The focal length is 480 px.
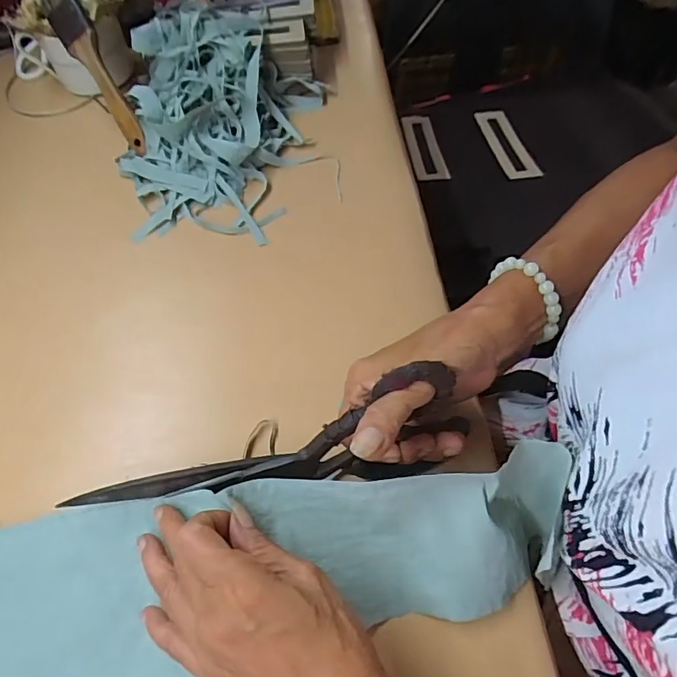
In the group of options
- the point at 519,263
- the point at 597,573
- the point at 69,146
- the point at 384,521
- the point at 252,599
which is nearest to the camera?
the point at 252,599

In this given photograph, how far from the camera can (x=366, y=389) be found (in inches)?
10.90

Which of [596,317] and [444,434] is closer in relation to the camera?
[596,317]

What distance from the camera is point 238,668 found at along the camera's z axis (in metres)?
0.191

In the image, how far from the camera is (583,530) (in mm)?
217

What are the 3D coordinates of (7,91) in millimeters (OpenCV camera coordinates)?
(-368, -274, 514)

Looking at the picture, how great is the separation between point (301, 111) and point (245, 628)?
1.538 ft

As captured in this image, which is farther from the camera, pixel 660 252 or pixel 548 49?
pixel 548 49

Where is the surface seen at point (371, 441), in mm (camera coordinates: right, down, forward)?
(14, 47, 219)

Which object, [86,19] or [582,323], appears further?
[86,19]

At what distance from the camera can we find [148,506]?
0.266 meters

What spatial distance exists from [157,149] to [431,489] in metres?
0.392

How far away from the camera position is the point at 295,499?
0.260 metres

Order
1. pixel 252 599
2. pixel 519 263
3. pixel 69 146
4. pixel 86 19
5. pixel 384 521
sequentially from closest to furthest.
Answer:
pixel 252 599
pixel 384 521
pixel 519 263
pixel 86 19
pixel 69 146

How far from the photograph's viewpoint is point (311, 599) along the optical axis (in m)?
0.204

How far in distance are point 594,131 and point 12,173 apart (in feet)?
2.687

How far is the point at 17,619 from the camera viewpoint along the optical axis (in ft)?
0.809

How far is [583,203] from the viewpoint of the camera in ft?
1.019

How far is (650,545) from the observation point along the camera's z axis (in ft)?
0.588

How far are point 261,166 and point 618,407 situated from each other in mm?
367

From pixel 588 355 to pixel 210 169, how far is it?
0.349 metres

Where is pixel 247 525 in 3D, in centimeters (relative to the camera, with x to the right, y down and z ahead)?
(-4.7, 9.6, 23.9)

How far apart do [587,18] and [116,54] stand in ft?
3.098
